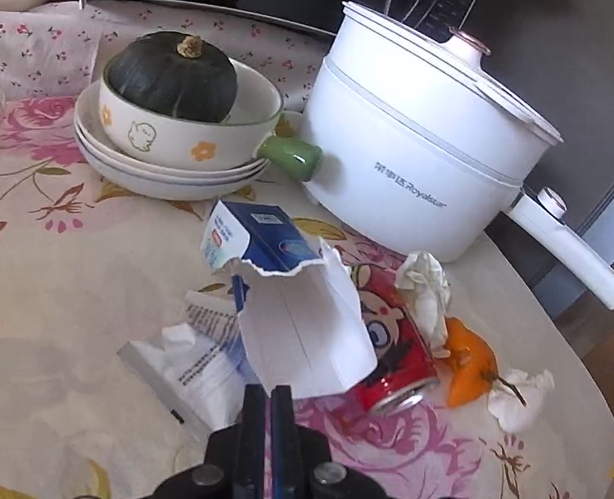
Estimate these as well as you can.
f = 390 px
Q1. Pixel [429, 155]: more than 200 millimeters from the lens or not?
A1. yes

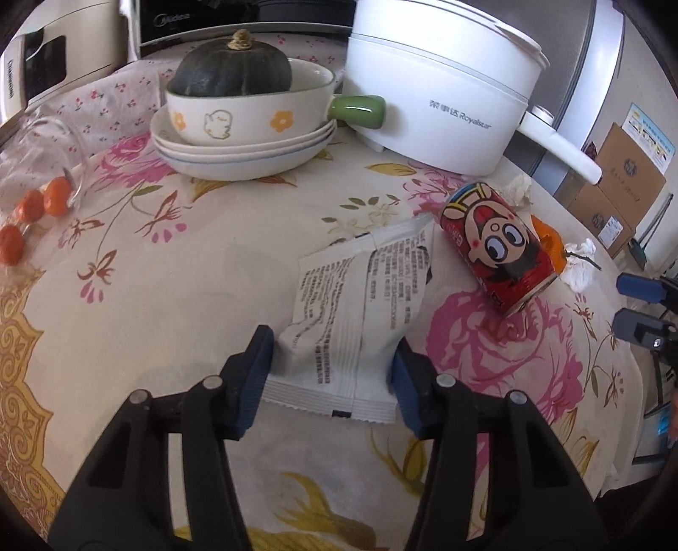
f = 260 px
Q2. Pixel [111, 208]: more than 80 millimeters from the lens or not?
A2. yes

